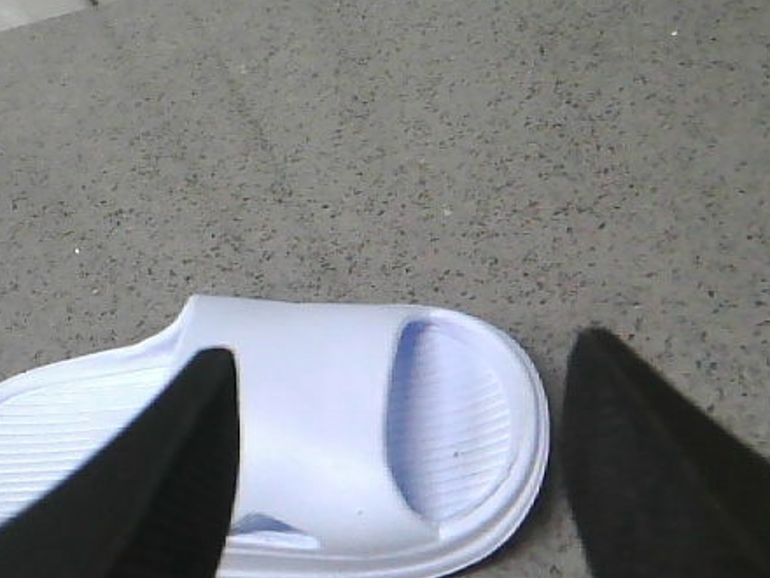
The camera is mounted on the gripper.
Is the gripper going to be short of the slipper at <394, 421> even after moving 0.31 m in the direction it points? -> no
